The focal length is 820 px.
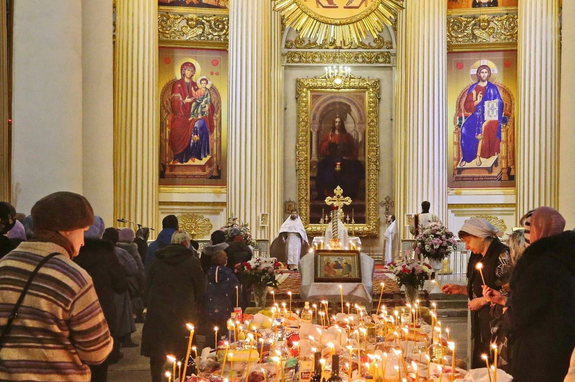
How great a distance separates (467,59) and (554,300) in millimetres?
17476

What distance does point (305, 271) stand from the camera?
13139mm

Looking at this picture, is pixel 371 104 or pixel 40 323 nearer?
pixel 40 323

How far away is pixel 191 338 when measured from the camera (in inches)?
184

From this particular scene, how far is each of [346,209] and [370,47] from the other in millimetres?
4495

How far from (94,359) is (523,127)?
56.2ft

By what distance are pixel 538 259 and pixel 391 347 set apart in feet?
4.73

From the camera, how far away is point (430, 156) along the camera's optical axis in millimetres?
19391

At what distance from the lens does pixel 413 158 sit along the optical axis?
19475 millimetres

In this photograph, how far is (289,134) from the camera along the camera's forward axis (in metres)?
22.5

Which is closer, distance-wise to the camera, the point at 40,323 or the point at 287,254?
the point at 40,323

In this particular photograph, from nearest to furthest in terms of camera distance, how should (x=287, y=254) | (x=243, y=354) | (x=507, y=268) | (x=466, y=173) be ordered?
(x=243, y=354) < (x=507, y=268) < (x=287, y=254) < (x=466, y=173)

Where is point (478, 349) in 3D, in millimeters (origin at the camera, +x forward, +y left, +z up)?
(7103, -1689, -1397)

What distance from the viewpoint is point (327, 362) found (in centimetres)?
450

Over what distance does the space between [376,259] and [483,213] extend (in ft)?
10.2

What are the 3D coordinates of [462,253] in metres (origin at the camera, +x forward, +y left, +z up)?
(19.90, -4.33, -1.54)

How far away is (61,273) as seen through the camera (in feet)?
10.8

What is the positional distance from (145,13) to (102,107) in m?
4.87

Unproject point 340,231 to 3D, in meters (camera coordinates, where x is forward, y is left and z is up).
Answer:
(18.87, -1.24, -0.94)

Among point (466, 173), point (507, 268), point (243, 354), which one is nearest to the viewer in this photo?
point (243, 354)

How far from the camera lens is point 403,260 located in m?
12.9

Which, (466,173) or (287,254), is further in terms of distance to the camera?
(466,173)

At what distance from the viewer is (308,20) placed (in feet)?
71.3
